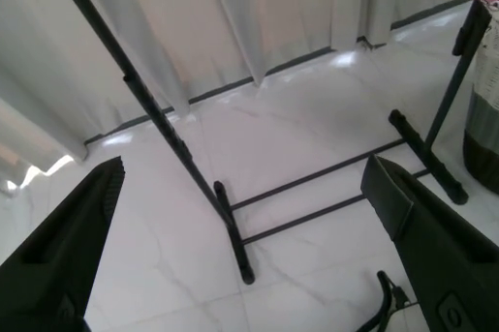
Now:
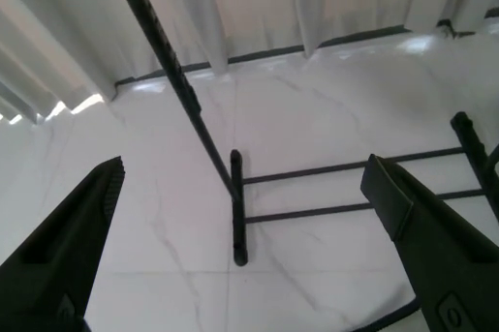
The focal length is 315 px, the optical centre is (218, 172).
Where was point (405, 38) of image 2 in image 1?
[333, 56]
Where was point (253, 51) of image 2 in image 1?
[208, 89]
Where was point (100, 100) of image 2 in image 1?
[72, 160]
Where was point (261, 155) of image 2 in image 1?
[240, 180]
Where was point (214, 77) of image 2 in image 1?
[179, 119]
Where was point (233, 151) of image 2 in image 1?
[216, 183]
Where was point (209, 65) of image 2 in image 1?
[173, 109]
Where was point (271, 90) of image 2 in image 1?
[234, 121]
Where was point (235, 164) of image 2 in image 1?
[220, 194]
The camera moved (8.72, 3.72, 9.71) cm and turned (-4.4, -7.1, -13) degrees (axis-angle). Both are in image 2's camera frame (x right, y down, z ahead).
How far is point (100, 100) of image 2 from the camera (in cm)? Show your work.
In image 1: (72, 160)
Lens distortion: small
Without the rotation = (72, 160) rotated by (4.4, 7.1, 13) degrees = (124, 110)
Shift in x = 124 - 100 = 24 px
Pixels from centre = 124 - 218 = -94 px
Depth = (focal length · move right - pixels from centre · move ahead) / shift = (315 · 8.72 - (-94) · 9.71) / 24 = (2746.8 - (-912.74)) / 24 = 3659.54 / 24 = 152.5 cm
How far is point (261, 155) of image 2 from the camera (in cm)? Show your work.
In image 1: (240, 180)
Lens distortion: small
Without the rotation = (240, 180) rotated by (4.4, 7.1, 13) degrees = (280, 165)
Shift in x = 280 - 261 = 19 px
Pixels from centre = 280 - 218 = 62 px
Depth = (focal length · move right - pixels from centre · move ahead) / shift = (315 · 8.72 - 62 · 9.71) / 19 = (2746.8 - 602.02) / 19 = 2144.78 / 19 = 112.9 cm
